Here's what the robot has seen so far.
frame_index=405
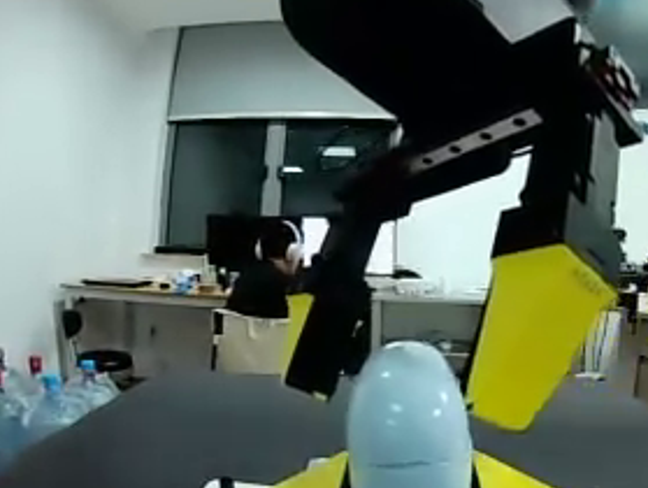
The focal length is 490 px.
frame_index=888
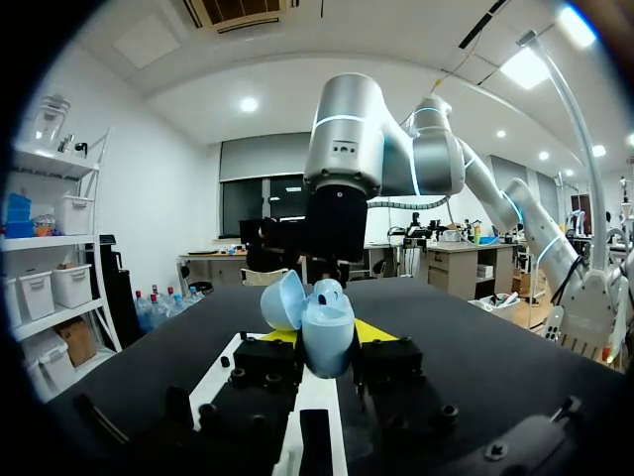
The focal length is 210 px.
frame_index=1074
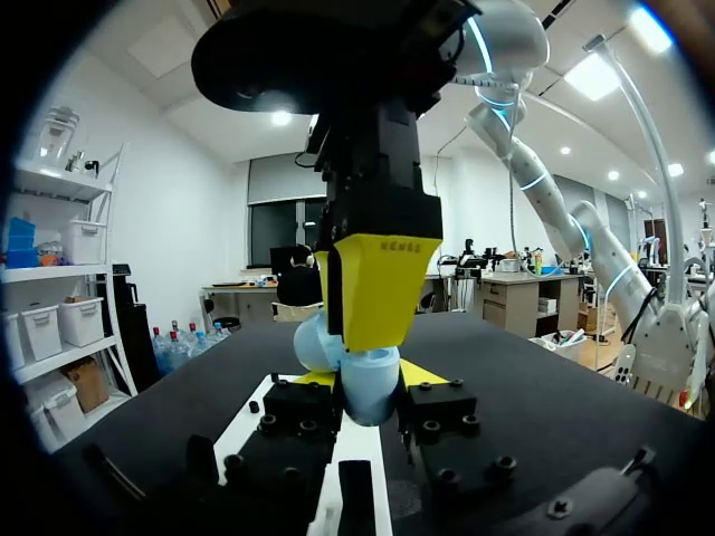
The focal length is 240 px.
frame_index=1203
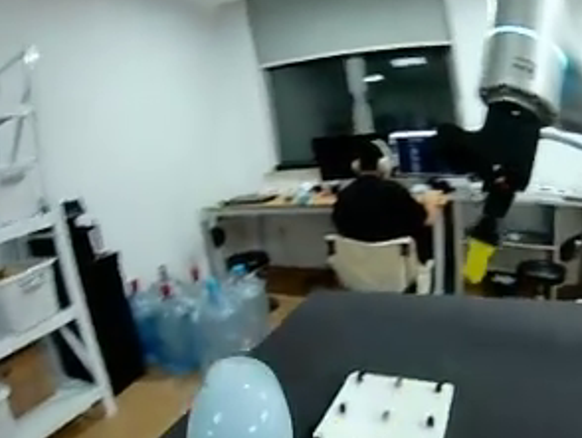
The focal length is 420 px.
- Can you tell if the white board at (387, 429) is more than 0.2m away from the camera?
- yes
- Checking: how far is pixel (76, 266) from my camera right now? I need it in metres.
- 1.69m
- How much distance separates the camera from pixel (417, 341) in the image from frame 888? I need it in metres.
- 0.27m
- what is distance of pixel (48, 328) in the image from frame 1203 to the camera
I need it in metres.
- 1.38m
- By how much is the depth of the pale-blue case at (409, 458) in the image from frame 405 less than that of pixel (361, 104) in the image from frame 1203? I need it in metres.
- 3.10m
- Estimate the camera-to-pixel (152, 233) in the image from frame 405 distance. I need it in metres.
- 3.13m
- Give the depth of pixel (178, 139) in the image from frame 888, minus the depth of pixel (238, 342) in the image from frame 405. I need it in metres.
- 0.28m
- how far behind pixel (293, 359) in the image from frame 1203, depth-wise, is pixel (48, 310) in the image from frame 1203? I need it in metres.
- 0.74m
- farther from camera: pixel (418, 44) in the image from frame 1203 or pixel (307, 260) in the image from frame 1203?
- pixel (307, 260) in the image from frame 1203
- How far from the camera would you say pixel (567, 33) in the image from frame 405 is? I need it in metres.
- 0.11m
